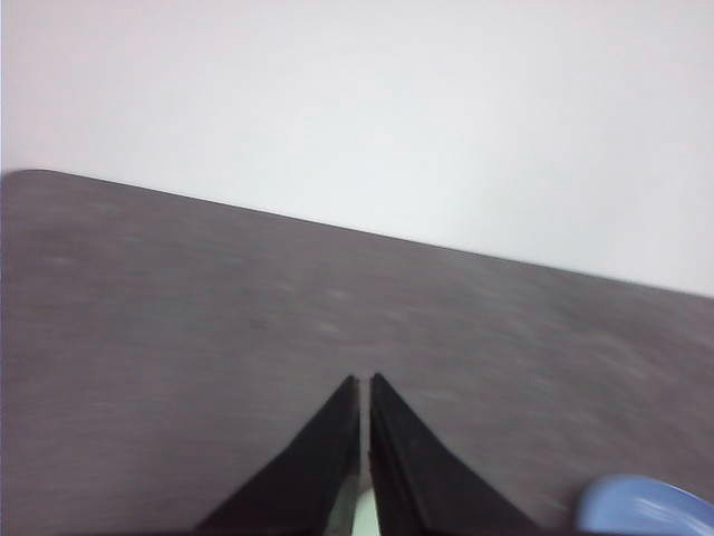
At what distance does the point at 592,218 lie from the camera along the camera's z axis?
87.1 cm

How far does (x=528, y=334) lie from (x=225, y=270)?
40.7 centimetres

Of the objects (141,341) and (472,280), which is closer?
(141,341)

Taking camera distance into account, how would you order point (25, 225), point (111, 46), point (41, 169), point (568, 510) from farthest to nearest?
point (41, 169)
point (111, 46)
point (25, 225)
point (568, 510)

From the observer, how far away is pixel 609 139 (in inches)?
31.35

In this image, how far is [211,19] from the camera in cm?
62.2

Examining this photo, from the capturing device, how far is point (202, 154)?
0.70 metres

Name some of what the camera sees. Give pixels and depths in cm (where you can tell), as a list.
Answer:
- bowl (366,515)
- plate (646,506): 45.7 cm

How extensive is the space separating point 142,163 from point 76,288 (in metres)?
0.25

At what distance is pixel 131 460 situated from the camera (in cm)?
36.4

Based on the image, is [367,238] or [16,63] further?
[367,238]

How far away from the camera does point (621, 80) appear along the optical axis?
752mm

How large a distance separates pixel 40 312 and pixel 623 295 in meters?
0.88

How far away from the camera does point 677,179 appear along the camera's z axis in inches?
33.69

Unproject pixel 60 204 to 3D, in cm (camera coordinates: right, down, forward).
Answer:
(-37.7, -7.9, 63.0)

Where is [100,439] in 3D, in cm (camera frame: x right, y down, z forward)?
(-19.3, 12.5, 37.2)

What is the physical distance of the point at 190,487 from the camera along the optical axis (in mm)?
361

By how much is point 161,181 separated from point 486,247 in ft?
1.72
